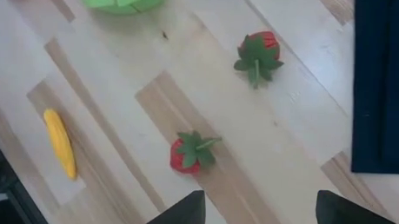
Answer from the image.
Q: Relative to the hand, does the small red strawberry seen at (189, 154) fall on the left or right?
A: Left
Q: Where does the little yellow pepper seen at (60, 145) sit laterally compared with the fingertips? Use centimeters.
A: 17.1 cm to the left
Q: How far ahead, along the approach direction, is the little yellow pepper seen at (60, 145) from the gripper fingers? Use centimeters.
A: ~14.7 cm
